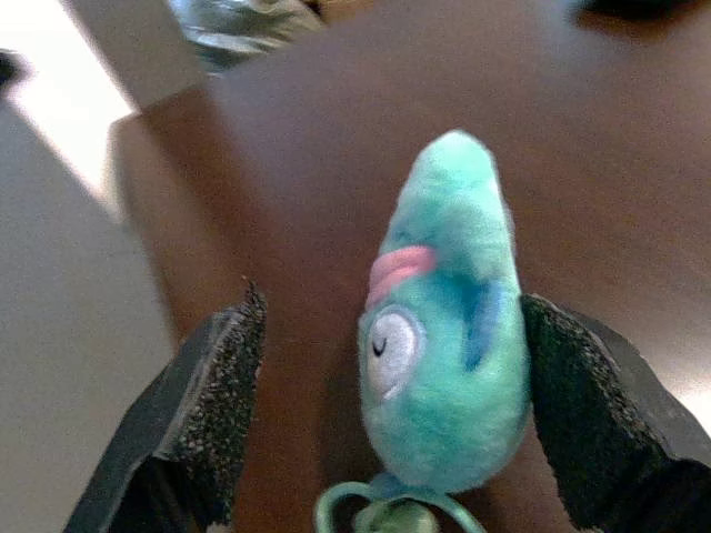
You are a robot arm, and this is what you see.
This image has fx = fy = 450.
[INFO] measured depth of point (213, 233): 23.0 cm
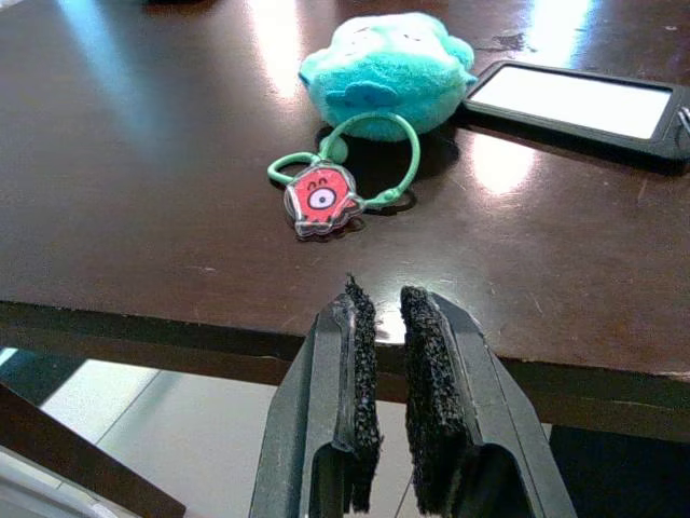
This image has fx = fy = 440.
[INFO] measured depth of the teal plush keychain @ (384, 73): 19.4 cm
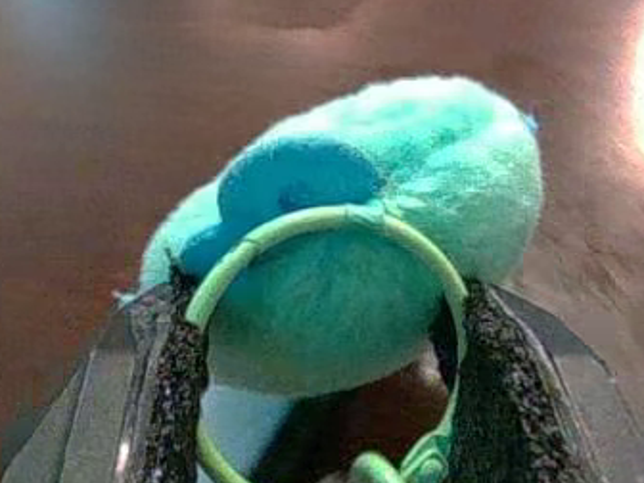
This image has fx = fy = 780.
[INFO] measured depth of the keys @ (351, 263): 10.7 cm
